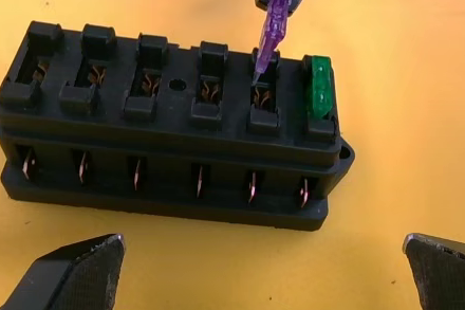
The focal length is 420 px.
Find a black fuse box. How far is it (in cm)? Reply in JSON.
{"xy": [173, 130], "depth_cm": 11.3}
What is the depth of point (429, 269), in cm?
9.1
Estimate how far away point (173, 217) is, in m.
0.133
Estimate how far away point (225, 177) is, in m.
0.123
